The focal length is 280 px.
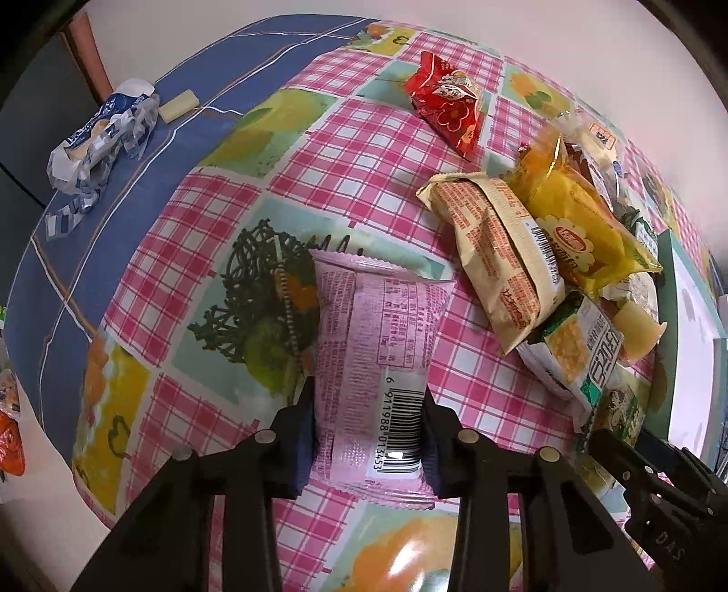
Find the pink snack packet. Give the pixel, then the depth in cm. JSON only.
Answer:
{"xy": [373, 364], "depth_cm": 9.1}

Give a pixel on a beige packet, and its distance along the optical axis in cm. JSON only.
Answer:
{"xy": [496, 255], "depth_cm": 11.8}

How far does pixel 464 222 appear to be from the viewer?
0.411 ft

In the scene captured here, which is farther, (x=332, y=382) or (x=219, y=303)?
(x=219, y=303)

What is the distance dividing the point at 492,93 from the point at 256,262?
11.76 inches

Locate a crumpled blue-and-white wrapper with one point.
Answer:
[98,137]

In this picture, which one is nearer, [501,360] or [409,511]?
[409,511]

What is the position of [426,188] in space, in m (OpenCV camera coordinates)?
(0.033, -0.065, 0.133)

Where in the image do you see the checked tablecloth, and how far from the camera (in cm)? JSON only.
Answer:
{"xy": [355, 137], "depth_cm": 17.1}

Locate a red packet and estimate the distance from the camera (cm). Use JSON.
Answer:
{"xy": [448, 103], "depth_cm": 14.7}

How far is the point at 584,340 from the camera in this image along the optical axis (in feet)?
0.38

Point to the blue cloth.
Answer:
[114,219]

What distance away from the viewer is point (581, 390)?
106 mm

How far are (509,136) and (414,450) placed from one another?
0.26 metres

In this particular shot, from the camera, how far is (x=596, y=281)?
120 mm

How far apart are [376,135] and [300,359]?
160 mm

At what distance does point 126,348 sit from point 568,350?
0.24 meters

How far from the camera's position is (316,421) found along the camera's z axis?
0.09 m

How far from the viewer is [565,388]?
11.0 centimetres

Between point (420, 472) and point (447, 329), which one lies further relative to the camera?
point (447, 329)

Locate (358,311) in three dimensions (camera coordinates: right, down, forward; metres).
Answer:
(-0.001, 0.000, 0.096)

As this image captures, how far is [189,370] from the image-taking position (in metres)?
0.12

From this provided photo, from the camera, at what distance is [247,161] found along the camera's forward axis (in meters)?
0.16
